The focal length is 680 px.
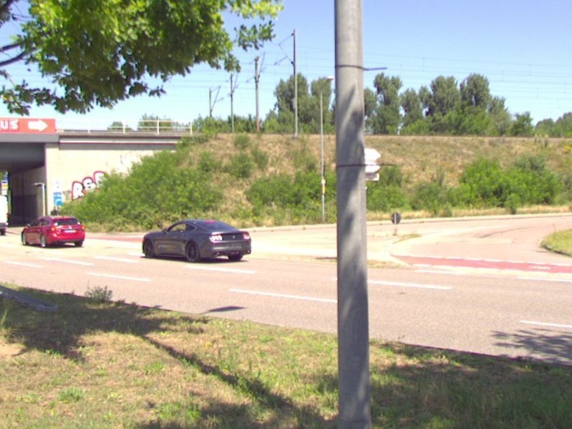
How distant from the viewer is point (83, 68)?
6727mm

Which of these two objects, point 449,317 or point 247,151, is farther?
point 247,151

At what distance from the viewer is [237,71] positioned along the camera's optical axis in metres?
7.45

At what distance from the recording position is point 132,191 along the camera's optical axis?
45.0 metres

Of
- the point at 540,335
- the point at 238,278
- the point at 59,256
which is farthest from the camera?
the point at 59,256

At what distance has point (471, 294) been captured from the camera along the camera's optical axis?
1333cm

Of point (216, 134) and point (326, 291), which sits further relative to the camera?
point (216, 134)

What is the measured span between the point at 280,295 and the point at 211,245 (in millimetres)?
7843

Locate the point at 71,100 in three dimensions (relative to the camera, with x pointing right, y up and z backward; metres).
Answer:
(-2.10, 1.08, -6.61)

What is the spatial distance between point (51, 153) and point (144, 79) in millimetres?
44913

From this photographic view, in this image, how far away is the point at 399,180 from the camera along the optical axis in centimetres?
5146

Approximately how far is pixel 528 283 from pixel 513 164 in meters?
44.3

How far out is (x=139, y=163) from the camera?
5159cm

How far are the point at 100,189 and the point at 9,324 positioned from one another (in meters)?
43.2

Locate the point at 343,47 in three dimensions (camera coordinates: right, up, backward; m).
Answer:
(0.34, 0.95, -4.02)

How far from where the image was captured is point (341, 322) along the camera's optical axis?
31.8 ft

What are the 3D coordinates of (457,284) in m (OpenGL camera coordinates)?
(3.77, -1.51, -15.23)

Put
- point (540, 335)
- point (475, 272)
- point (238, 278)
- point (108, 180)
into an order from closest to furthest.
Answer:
point (540, 335), point (238, 278), point (475, 272), point (108, 180)

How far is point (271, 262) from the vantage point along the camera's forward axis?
2260 centimetres

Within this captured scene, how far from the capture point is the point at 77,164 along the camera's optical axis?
5008cm

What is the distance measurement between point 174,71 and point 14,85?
63.0 inches

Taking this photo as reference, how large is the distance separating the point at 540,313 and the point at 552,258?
14.5 m

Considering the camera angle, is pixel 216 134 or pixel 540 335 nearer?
pixel 540 335
